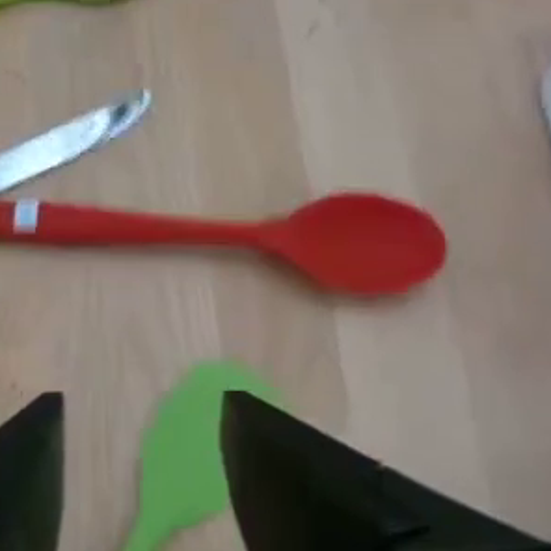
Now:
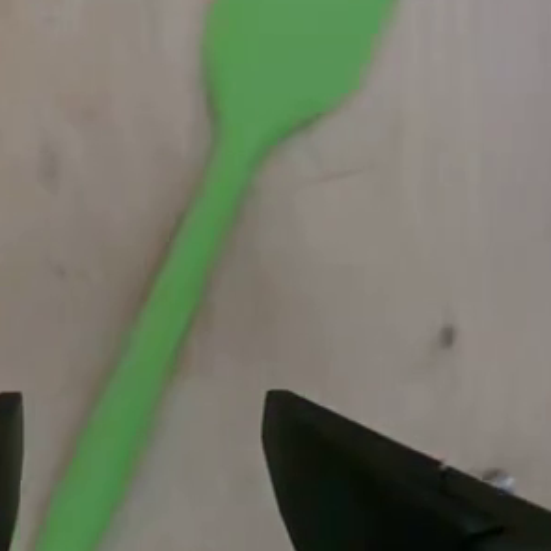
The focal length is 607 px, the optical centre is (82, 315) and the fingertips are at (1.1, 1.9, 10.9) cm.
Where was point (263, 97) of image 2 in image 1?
[169, 495]
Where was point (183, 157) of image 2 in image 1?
[118, 512]
